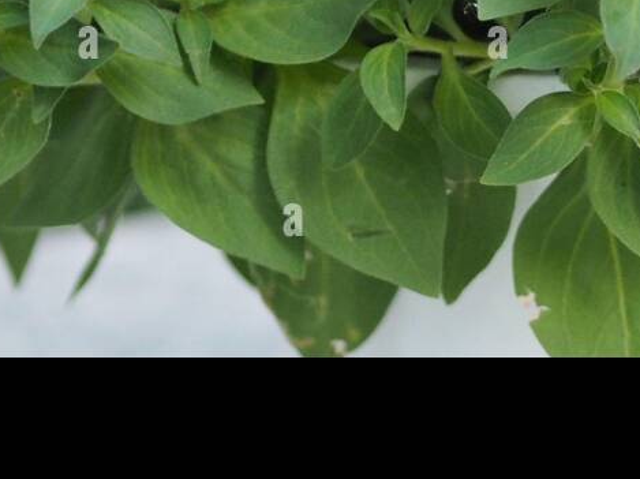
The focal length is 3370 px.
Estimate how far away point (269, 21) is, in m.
0.884
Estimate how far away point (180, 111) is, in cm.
87.3
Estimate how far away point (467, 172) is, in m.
0.908
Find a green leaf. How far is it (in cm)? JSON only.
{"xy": [363, 190], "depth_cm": 88.5}
